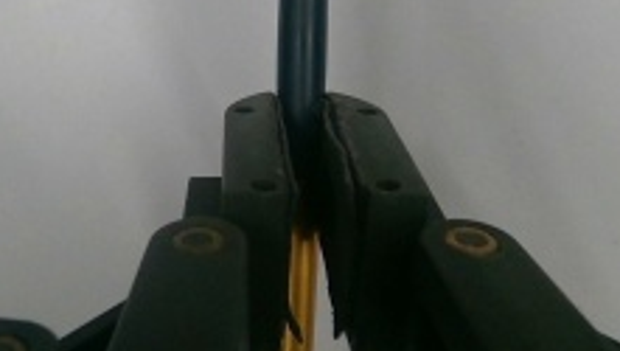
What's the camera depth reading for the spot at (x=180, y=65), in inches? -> 5.5 in.
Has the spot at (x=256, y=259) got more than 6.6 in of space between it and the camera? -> No.
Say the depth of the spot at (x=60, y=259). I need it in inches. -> 5.6 in.
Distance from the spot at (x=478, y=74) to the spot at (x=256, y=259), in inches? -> 3.7 in.
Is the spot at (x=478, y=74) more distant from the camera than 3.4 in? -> Yes.
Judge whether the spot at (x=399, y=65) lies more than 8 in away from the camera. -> No.
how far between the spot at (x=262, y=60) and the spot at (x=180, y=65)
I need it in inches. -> 0.8 in.
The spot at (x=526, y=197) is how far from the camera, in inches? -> 6.0 in.
